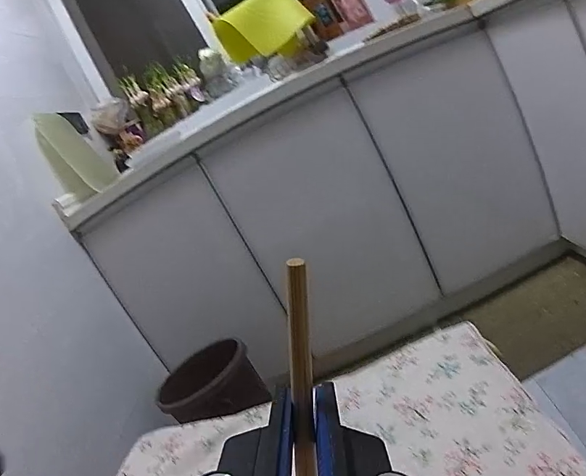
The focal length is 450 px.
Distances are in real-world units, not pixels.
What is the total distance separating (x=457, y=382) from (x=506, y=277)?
2.483 ft

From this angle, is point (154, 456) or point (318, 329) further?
point (318, 329)

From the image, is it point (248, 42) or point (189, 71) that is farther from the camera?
point (189, 71)

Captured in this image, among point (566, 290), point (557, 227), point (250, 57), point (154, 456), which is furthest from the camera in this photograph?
point (250, 57)

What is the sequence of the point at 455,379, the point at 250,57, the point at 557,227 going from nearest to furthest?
the point at 455,379, the point at 557,227, the point at 250,57

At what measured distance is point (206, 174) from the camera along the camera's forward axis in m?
1.079

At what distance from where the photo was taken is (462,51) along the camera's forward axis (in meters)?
0.994

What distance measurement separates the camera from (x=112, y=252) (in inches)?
44.46

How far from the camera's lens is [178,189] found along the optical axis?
1.088 metres

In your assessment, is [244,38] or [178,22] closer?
[244,38]

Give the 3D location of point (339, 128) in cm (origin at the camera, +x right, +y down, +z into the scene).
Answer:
(11.0, -26.5, 105.2)

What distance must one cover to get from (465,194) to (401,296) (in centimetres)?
32.3

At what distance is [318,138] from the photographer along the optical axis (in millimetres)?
1059

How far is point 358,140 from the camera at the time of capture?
105.9 cm

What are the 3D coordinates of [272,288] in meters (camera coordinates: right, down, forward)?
(-0.054, 0.131, 1.157)

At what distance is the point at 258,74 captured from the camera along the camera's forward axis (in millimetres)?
1585

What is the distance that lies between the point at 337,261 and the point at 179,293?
1.396 ft

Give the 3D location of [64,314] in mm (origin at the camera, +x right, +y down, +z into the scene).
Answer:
(-526, 162, 921)

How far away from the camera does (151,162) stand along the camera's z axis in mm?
1060

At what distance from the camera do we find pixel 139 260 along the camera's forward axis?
1136 millimetres

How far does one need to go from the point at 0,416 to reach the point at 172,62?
55.79 inches

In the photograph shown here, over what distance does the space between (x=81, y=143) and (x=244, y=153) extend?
60.3cm

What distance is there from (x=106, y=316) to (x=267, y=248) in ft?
1.498
